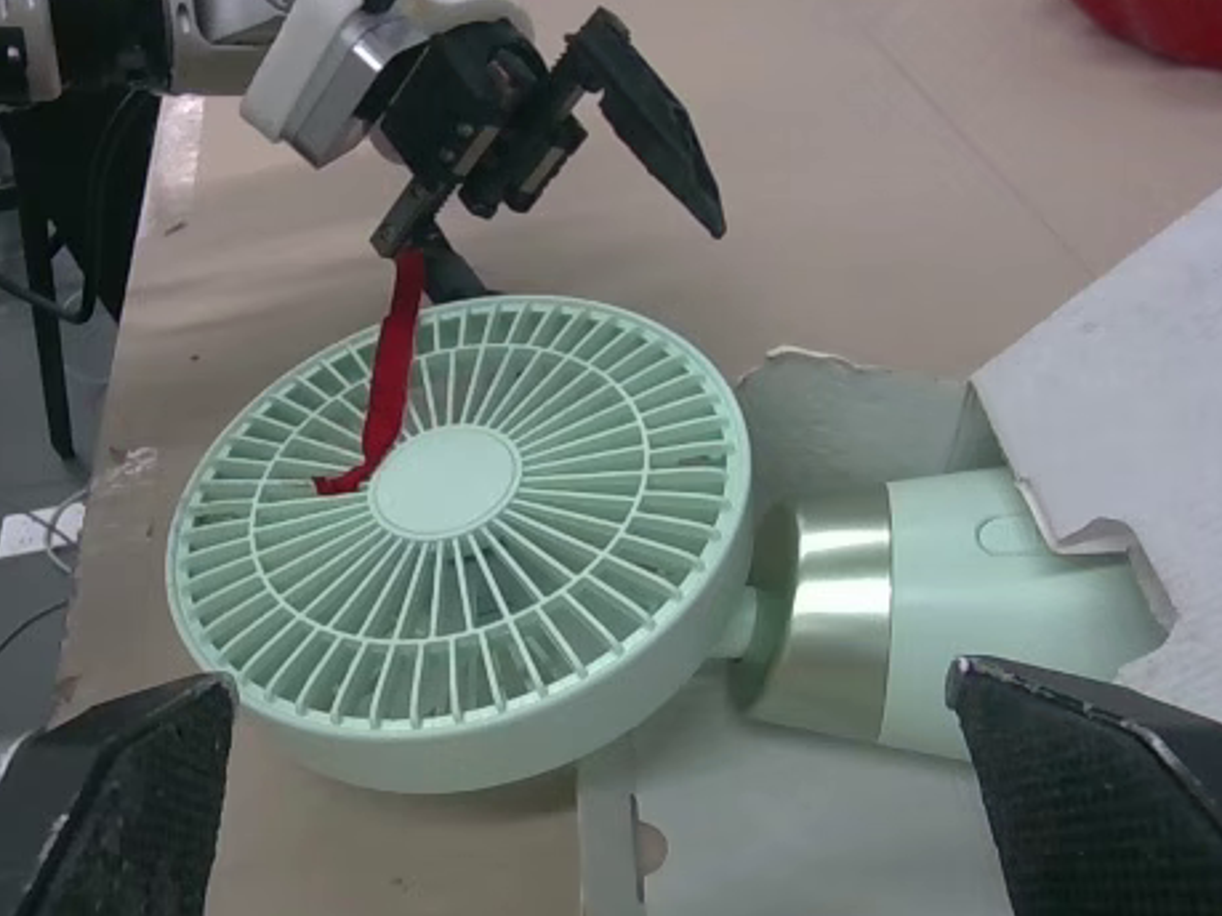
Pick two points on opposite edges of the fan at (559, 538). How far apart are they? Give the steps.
Actual size ≈ 19.0 cm
Endpoints: (170, 565), (1022, 506)
Apparent size = sqrt((1022 - 170)^2 + (565 - 506)^2) = 854 px
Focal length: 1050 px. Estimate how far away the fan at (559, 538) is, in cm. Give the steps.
Depth = focal length * actual size / apparent size = 1050 * 19.0 / 854 = 23.4 cm
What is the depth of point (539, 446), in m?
0.249
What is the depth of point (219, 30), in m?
0.307
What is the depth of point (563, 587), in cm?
21.9
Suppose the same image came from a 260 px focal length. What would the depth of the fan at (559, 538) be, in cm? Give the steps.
Depth = focal length * actual size / apparent size = 260 * 19.0 / 854 = 5.8 cm
